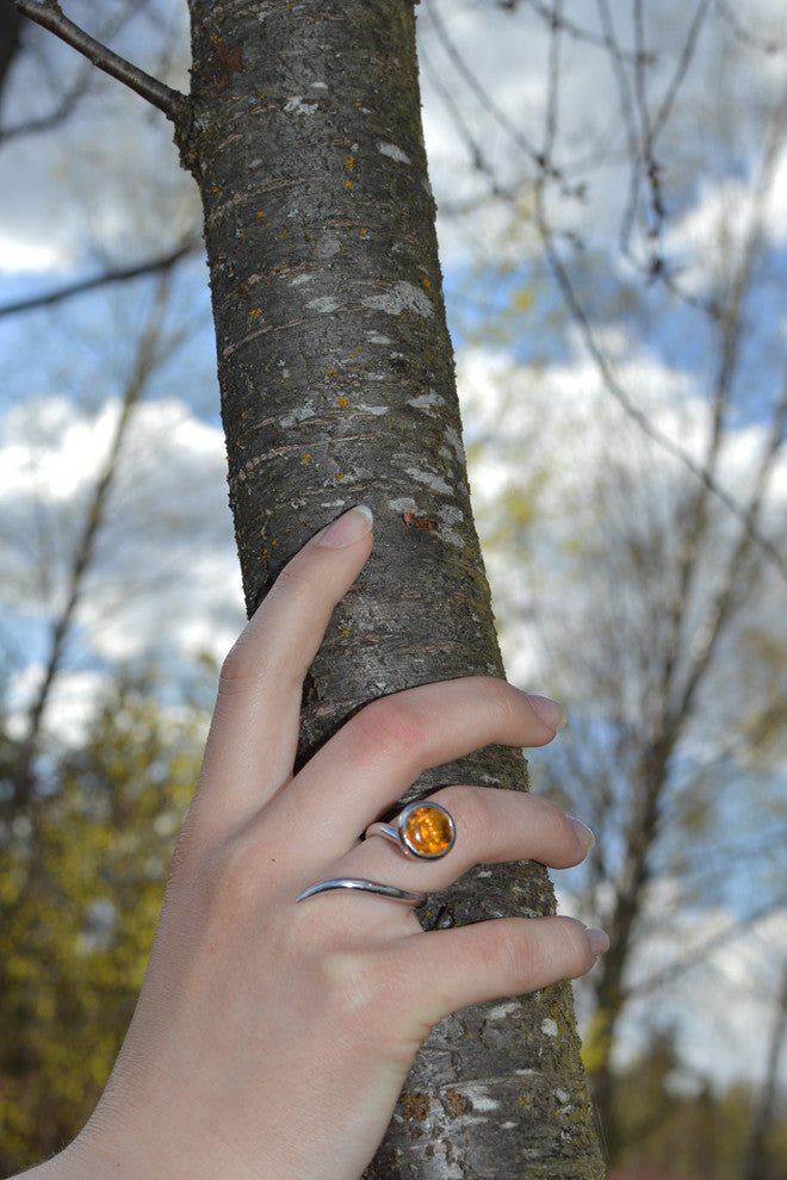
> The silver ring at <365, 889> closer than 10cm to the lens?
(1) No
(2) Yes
1
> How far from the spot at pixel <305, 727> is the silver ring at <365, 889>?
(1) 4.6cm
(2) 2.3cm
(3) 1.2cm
1
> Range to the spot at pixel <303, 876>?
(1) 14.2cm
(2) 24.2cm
2
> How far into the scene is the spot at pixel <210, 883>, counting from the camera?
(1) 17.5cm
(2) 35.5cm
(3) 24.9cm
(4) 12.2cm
3
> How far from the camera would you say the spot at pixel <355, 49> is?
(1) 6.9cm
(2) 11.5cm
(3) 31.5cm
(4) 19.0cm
3
